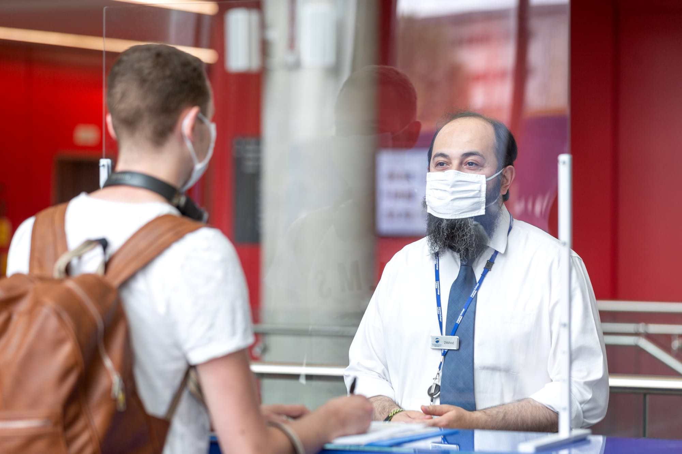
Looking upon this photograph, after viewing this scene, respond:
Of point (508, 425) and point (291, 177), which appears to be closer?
point (508, 425)

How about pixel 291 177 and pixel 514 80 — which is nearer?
pixel 514 80

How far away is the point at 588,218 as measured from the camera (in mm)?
11039

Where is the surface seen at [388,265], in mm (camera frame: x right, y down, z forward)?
(156, 126, 4852)

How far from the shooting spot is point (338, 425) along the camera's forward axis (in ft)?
9.70

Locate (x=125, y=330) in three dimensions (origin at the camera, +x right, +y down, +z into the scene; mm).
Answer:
(-338, 162, 2320)

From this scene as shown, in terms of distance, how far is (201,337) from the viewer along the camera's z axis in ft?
7.86

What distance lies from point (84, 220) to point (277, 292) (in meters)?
4.40

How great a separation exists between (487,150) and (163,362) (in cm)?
221

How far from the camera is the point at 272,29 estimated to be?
648 centimetres

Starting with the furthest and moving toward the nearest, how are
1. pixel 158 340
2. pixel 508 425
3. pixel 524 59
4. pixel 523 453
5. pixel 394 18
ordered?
pixel 394 18, pixel 524 59, pixel 508 425, pixel 523 453, pixel 158 340

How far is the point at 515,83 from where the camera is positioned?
5.32 metres

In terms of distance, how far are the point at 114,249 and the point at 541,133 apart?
104 inches

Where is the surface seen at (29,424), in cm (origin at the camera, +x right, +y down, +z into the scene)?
(-46, 29, 219)

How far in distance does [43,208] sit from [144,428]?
49.1 ft

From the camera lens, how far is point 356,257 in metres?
6.55

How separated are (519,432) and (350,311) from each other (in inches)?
135

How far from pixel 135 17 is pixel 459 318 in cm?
196

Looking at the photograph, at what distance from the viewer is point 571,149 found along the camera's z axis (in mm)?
11344

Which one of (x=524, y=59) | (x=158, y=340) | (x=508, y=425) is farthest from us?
(x=524, y=59)

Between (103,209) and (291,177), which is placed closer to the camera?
(103,209)

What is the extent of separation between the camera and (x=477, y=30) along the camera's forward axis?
565cm

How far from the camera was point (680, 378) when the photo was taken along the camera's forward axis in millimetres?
6336
